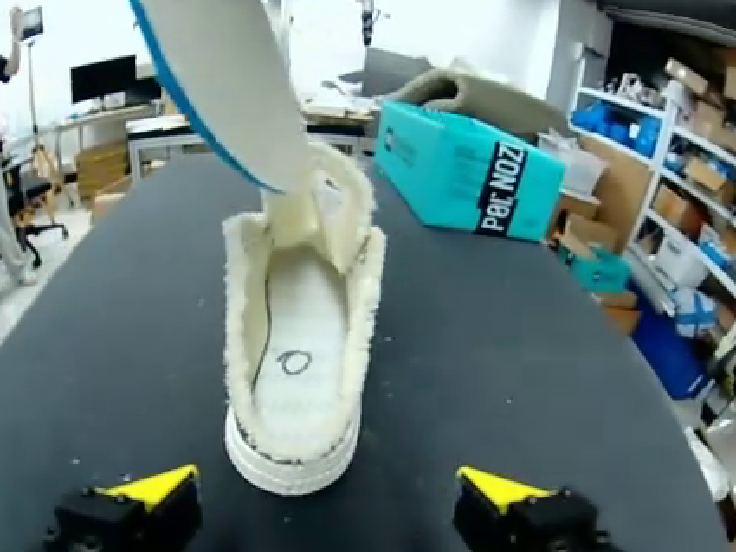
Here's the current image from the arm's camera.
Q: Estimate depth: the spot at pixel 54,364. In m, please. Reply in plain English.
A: In this image, the depth of the spot at pixel 54,364 is roughly 0.202m.
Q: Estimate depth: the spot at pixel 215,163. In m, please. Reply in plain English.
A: In this image, the depth of the spot at pixel 215,163 is roughly 0.670m.
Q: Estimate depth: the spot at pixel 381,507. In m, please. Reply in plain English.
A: In this image, the depth of the spot at pixel 381,507 is roughly 0.171m.
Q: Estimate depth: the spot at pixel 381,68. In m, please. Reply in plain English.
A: In this image, the depth of the spot at pixel 381,68 is roughly 2.862m.
